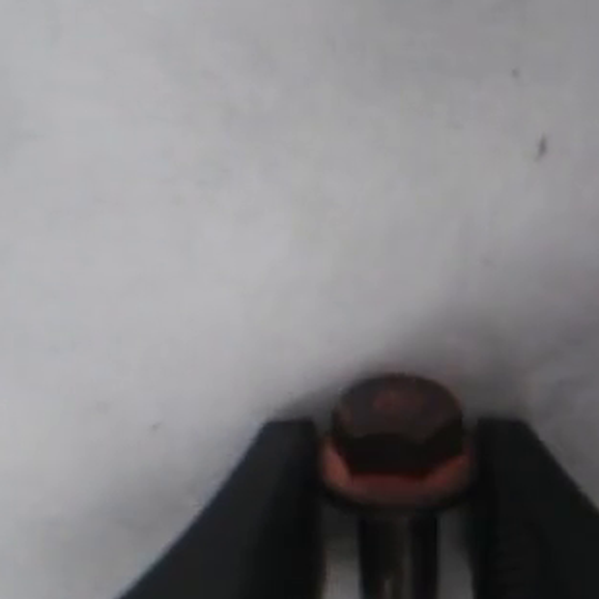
measured depth of the rusty hex-head steel bolt located at (395,453): 0.108 m
the rusty hex-head steel bolt located at (395,453) aperture needed: 0.017 m
